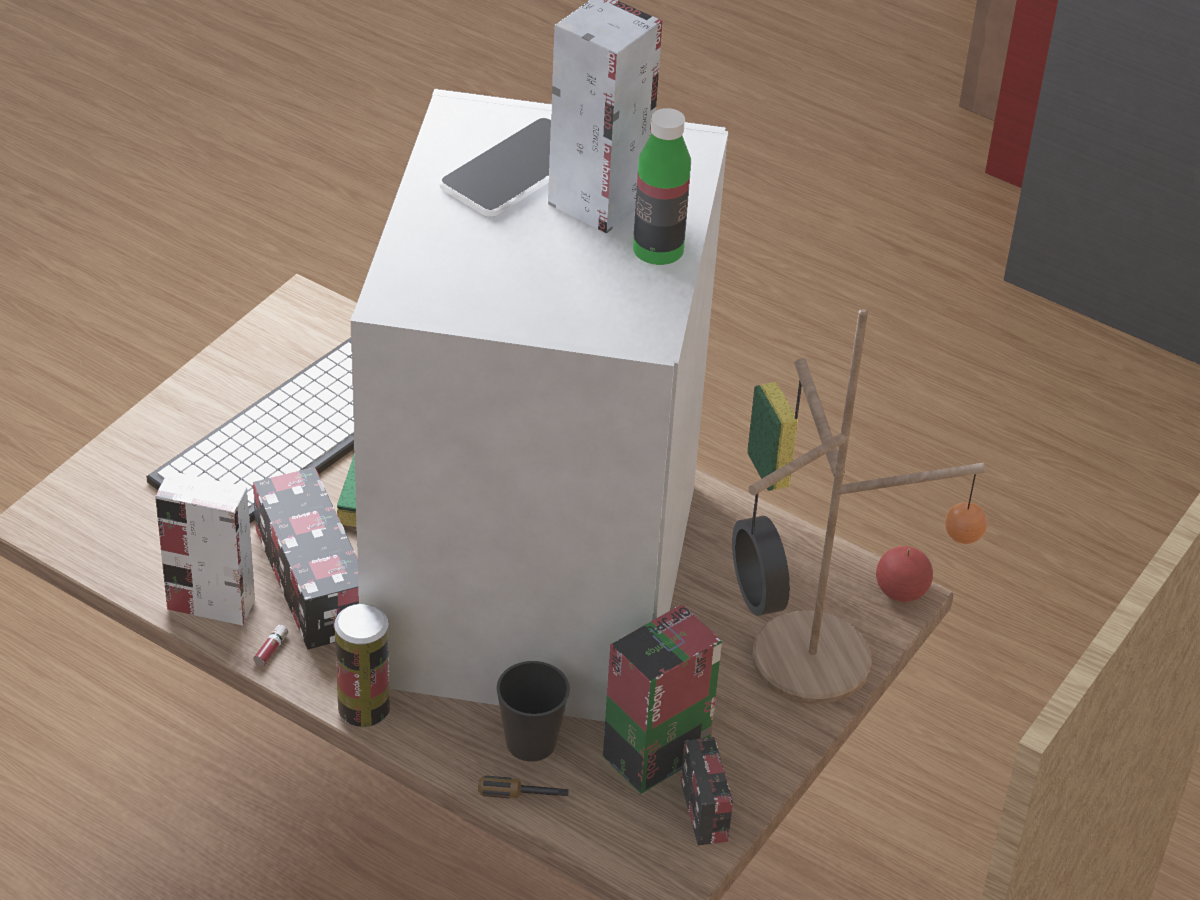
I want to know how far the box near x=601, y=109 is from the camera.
7.6 ft
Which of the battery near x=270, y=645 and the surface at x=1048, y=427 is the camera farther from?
the surface at x=1048, y=427
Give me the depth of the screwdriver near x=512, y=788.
8.3 ft
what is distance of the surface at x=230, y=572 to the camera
8.7 ft
